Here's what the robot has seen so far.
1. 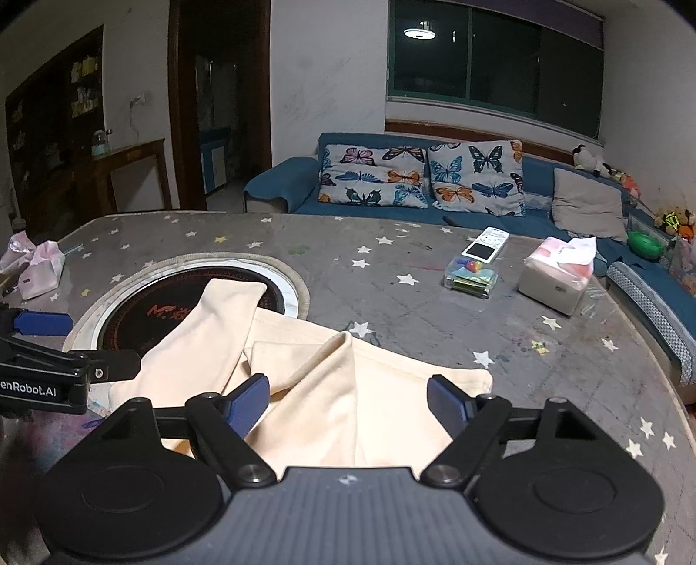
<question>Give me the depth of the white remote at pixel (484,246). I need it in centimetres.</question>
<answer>About 48 cm</answer>
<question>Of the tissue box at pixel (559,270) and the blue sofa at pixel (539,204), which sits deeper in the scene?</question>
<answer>The blue sofa</answer>
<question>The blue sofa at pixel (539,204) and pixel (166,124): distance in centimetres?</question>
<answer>About 280 cm</answer>
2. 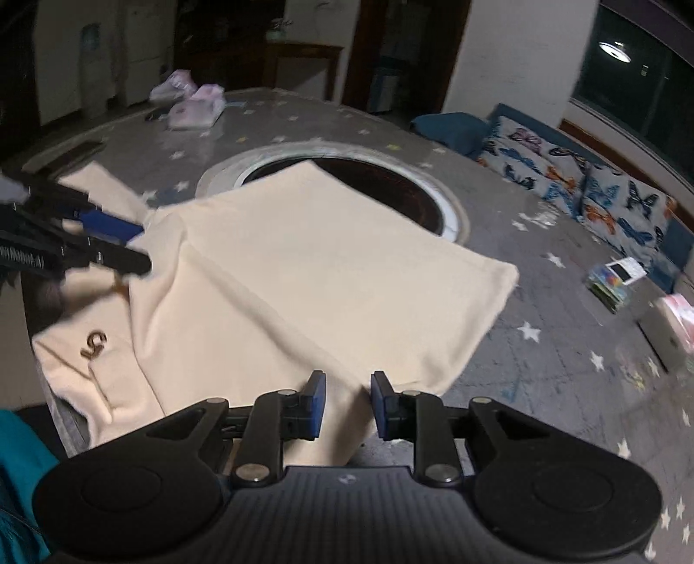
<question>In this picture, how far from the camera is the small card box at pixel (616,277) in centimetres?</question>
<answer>About 34 cm</answer>
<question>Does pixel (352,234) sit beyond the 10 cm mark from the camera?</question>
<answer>Yes</answer>
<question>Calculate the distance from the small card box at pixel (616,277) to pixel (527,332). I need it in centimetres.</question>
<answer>About 25 cm</answer>
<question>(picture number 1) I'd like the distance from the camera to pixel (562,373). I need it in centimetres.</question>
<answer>About 27 cm</answer>
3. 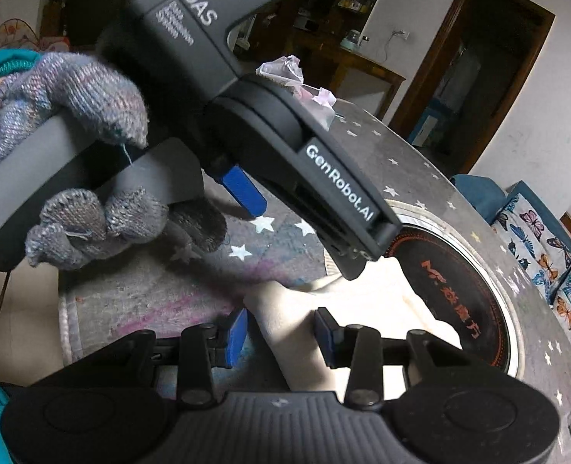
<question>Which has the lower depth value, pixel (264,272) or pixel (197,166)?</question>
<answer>Pixel (197,166)</answer>
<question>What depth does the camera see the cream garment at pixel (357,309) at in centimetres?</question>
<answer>About 19 cm</answer>
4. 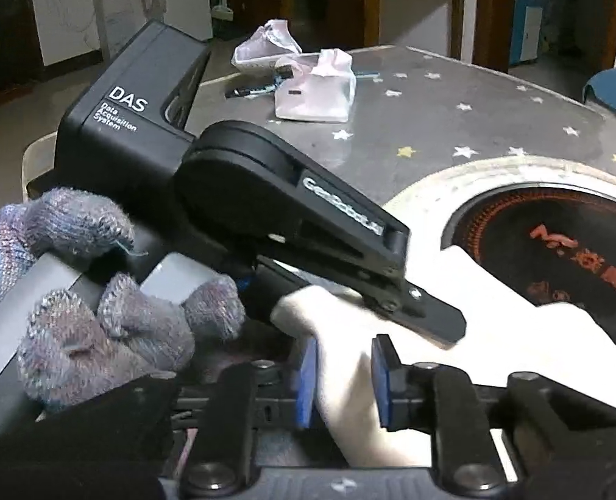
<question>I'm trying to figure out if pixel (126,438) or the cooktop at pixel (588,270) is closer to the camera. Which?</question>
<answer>Pixel (126,438)</answer>
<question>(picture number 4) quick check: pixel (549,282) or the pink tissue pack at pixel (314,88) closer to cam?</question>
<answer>Pixel (549,282)</answer>
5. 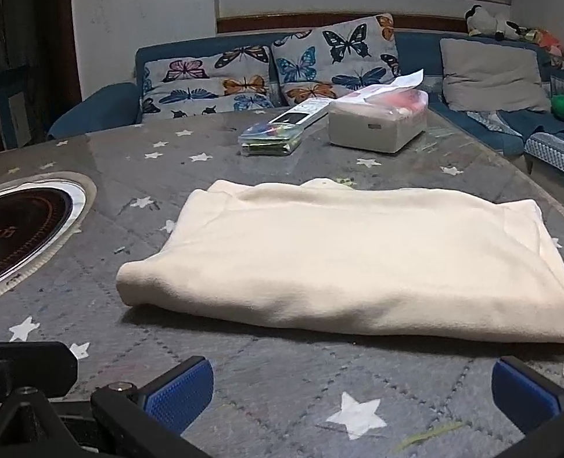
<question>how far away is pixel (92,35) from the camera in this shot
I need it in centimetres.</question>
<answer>About 202 cm</answer>
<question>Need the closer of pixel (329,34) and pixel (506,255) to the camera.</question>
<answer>Pixel (506,255)</answer>
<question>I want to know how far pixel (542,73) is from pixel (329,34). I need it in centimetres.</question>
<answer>About 128 cm</answer>
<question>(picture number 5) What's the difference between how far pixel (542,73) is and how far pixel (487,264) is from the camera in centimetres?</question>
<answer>About 184 cm</answer>
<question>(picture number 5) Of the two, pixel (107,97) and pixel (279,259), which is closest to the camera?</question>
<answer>Pixel (279,259)</answer>
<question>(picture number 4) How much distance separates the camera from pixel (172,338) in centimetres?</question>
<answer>About 15 cm</answer>
